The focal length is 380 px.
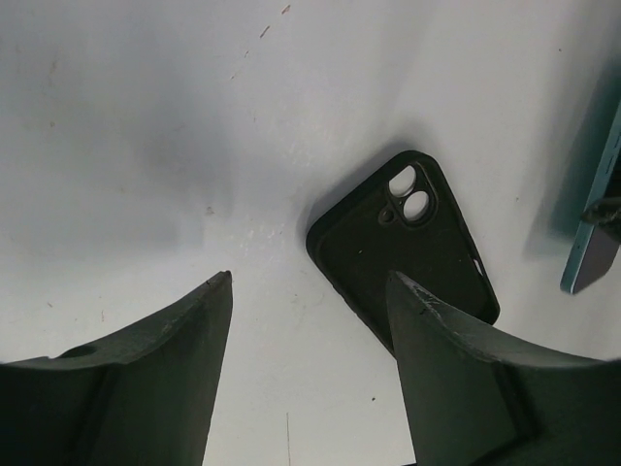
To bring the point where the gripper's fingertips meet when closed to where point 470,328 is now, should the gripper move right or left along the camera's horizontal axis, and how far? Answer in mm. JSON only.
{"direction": "right", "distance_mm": 40}

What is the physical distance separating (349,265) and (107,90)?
0.125m

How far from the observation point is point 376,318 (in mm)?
211

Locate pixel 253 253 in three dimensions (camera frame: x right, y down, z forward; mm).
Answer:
(-26, 10, 174)

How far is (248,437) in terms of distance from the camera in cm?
22.4

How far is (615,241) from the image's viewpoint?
23.9 centimetres

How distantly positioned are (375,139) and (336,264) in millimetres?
62

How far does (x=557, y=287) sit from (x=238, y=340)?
0.788 ft

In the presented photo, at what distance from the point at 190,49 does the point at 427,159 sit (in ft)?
0.366

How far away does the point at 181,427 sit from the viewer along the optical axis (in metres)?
0.093

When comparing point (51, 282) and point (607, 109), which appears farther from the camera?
point (607, 109)

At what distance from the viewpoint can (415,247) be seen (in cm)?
20.0

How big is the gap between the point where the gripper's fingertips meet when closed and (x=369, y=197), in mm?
52

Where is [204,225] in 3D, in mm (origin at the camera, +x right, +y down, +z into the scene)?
(-44, -2, 160)

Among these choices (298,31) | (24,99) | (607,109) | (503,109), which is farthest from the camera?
(607,109)

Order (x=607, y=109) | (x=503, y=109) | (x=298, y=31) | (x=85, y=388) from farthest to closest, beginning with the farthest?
(x=607, y=109), (x=503, y=109), (x=298, y=31), (x=85, y=388)

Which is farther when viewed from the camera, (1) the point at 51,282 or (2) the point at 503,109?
(2) the point at 503,109

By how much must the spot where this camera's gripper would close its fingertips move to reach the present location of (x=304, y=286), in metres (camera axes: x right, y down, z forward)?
(-0.001, 0.011, 0.043)

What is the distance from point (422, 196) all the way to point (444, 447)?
132mm

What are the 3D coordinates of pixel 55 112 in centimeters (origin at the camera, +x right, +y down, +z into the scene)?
(-8.4, -3.9, 12.5)

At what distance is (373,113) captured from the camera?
167 mm

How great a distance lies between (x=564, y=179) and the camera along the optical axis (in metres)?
0.231

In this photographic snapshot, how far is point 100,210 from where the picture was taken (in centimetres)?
14.3

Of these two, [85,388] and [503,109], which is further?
[503,109]

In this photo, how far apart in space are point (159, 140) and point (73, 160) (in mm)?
30

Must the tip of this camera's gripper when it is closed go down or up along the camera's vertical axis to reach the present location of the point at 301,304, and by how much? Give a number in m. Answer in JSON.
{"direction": "down", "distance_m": 0.020}

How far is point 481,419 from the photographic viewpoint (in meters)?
0.067
